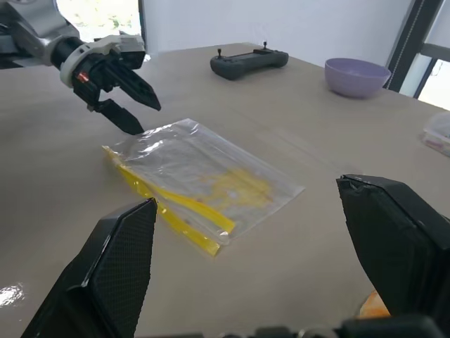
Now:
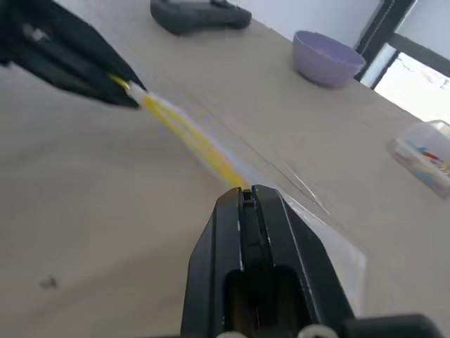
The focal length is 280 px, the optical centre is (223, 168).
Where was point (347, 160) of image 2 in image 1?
[380, 151]
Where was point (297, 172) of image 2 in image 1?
[335, 161]
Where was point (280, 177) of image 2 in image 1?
[322, 164]
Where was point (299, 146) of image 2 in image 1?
[336, 144]
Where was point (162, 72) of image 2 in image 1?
[226, 106]
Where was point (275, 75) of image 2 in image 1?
[313, 96]
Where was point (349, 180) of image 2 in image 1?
[382, 164]
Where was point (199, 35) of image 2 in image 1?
[248, 77]
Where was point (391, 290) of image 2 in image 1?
hidden
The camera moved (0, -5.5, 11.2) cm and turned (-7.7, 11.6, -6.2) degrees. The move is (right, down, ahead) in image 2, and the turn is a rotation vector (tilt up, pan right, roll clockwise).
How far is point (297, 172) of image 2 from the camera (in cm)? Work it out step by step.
Same point in image 1: (335, 161)
Lens distortion: small
Corrected for the turn = (335, 161) rotated by (7.7, -11.6, 6.2) degrees = (276, 133)
Shift in y = 133 - 172 = -39 px
Pixels from centre = 133 - 168 = -35 px
Depth = (focal length * move down - pixels from centre * move ahead) / shift = (280 * (-5.5) - (-35) * 11.2) / (-39) = (-1540 - (-392)) / (-39) = -1148 / (-39) = 29.4 cm
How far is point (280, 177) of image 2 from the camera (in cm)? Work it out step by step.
Same point in image 1: (322, 164)
Lens distortion: small
Corrected for the turn = (322, 164) rotated by (7.7, -11.6, 6.2) degrees = (264, 134)
Shift in y = 134 - 177 = -43 px
Pixels from centre = 134 - 168 = -34 px
Depth = (focal length * move down - pixels from centre * move ahead) / shift = (280 * (-5.5) - (-34) * 11.2) / (-43) = (-1540 - (-380.8)) / (-43) = -1159.2 / (-43) = 27.0 cm
